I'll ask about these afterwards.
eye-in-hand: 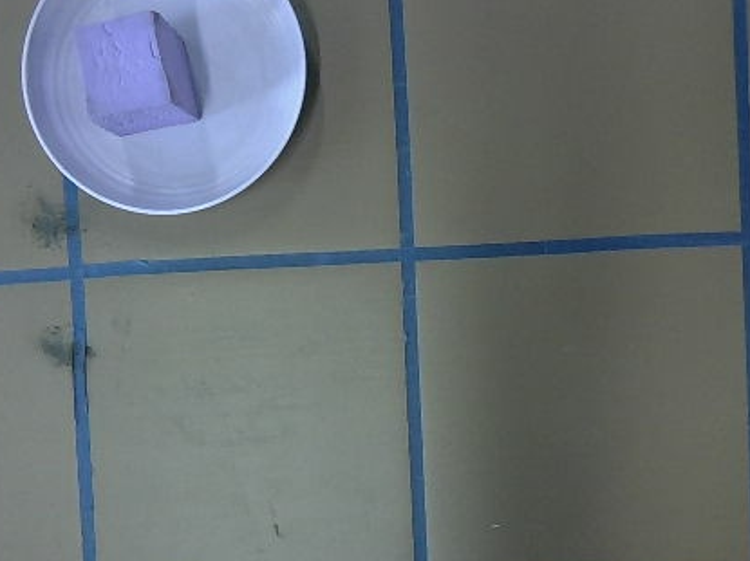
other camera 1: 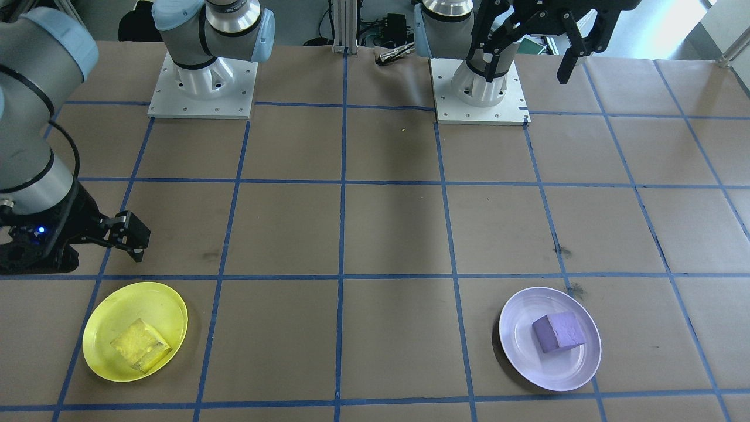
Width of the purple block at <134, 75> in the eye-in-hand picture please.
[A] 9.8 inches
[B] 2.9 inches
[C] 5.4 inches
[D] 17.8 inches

B

